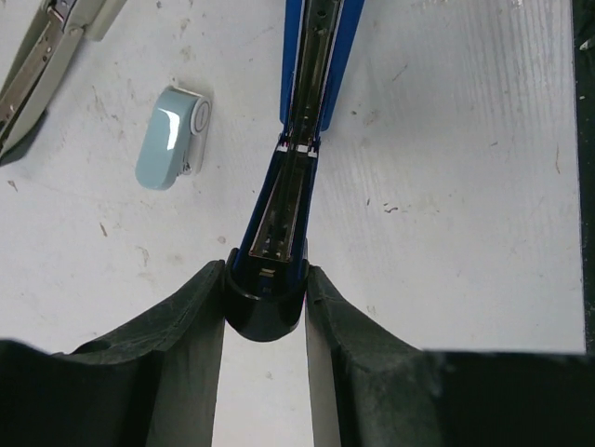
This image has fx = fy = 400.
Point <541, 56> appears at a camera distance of 0.222 m.
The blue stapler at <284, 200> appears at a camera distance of 0.149 m.
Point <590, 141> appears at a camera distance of 0.243 m.
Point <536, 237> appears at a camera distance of 0.261 m.
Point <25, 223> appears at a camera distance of 0.357 m.
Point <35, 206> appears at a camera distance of 0.346 m.
